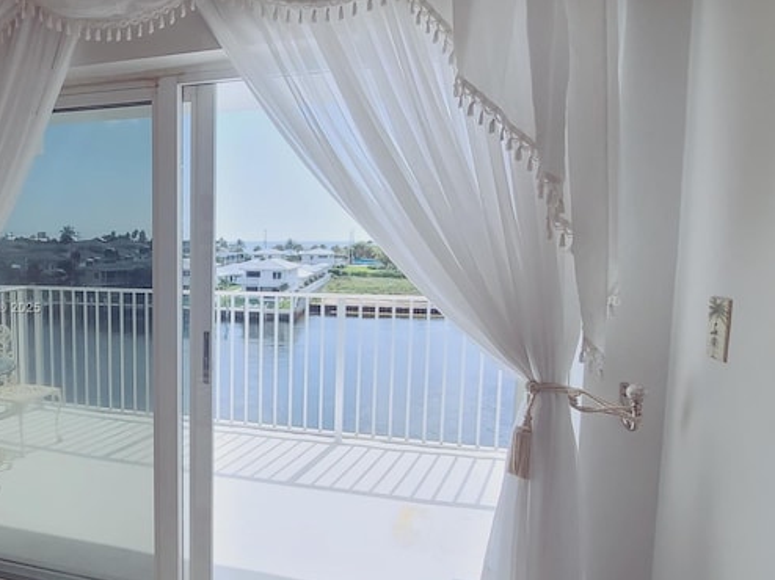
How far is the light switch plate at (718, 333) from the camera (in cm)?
111.0
